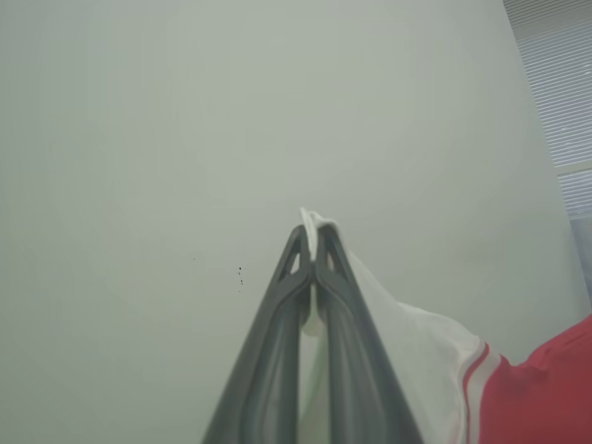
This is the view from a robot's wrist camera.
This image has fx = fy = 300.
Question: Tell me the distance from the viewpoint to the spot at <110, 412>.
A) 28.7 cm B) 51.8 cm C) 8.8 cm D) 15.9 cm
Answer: B

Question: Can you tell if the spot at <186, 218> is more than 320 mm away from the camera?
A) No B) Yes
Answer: B

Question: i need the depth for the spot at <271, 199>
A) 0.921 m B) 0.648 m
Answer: B

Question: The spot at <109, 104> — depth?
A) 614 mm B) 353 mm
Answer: A

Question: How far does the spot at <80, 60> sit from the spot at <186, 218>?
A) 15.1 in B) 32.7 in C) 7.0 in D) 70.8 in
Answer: A

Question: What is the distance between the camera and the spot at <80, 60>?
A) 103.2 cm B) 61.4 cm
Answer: B

